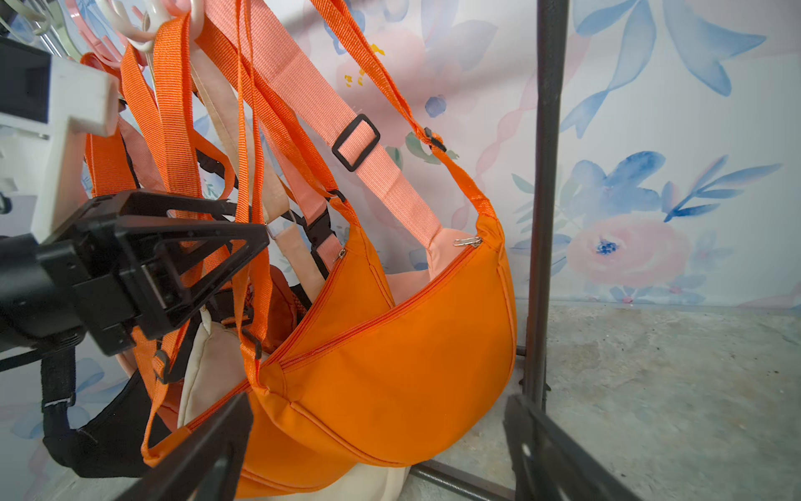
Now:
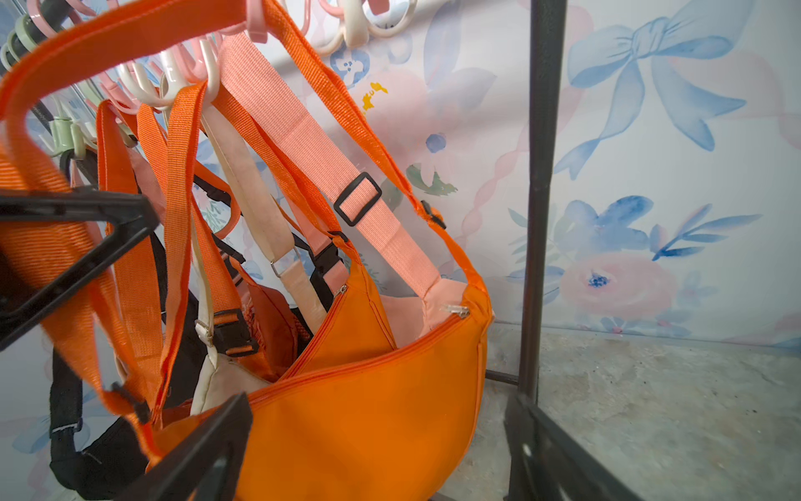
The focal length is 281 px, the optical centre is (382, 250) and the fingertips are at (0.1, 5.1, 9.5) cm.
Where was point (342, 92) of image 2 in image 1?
[345, 15]
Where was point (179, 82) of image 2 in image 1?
[161, 15]
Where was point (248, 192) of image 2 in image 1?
[239, 145]
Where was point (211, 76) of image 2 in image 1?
[195, 6]
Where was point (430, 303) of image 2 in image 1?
[435, 252]
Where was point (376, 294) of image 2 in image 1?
[376, 259]
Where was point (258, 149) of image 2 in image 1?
[247, 97]
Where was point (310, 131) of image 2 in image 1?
[303, 69]
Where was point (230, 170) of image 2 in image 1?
[220, 122]
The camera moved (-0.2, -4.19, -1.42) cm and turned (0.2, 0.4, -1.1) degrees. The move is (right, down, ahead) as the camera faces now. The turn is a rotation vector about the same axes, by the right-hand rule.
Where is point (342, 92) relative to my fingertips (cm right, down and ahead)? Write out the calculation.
In image 1: (345, 15)
Lens distortion: small
With the camera's turn undone = (345, 15) rotated by (-0.2, -0.4, 1.1) degrees = (348, 16)
Shift in y = 16 - 92 = -76 px
Pixels from centre = 16 - 250 = -234 px
Depth = (focal length * move down - pixels from centre * move ahead) / shift = (281 * (-4.19) - (-234) * (-1.42)) / (-76) = (-1177.39 - 332.28) / (-76) = -1509.67 / (-76) = 19.9 cm
Right of the camera ~ -2.9 cm
Down from the camera ~ -10.5 cm
Offset = (right, down, depth) - fingertips = (-2.9, -10.5, 19.9) - (0.1, 5.1, 9.5) = (-3.0, -15.6, 10.4) cm
Would closing now pinch that exact spot? no
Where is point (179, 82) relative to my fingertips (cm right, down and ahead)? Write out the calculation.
In image 1: (161, 15)
Lens distortion: small
With the camera's turn undone = (161, 15) rotated by (-0.2, -0.4, 1.1) degrees = (163, 11)
Shift in y = 11 - 82 = -71 px
Pixels from centre = 11 - 250 = -239 px
Depth = (focal length * move down - pixels from centre * move ahead) / shift = (281 * (-4.19) - (-239) * (-1.42)) / (-71) = (-1177.39 - 339.38) / (-71) = -1516.77 / (-71) = 21.4 cm
Right of the camera ~ -15.5 cm
Down from the camera ~ -12.0 cm
Offset = (right, down, depth) - fingertips = (-15.5, -12.0, 21.4) - (0.1, 5.1, 9.5) = (-15.6, -17.1, 11.9) cm
Would closing now pinch that exact spot? no
